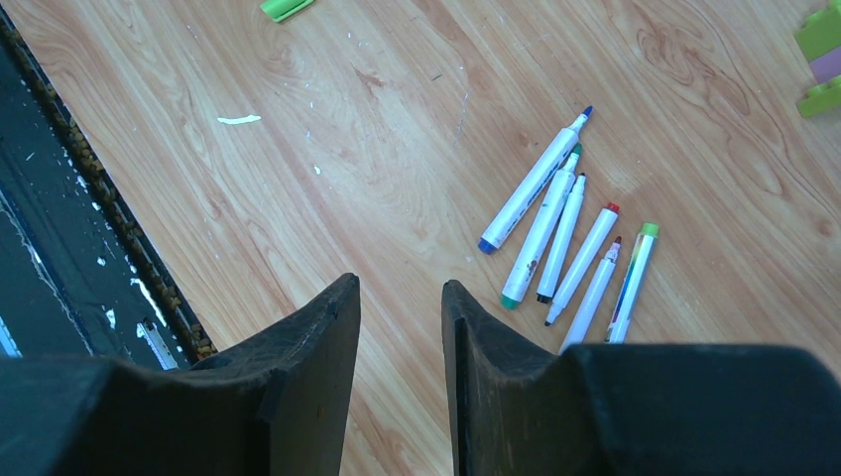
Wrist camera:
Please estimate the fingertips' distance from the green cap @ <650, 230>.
About 18.2 cm.

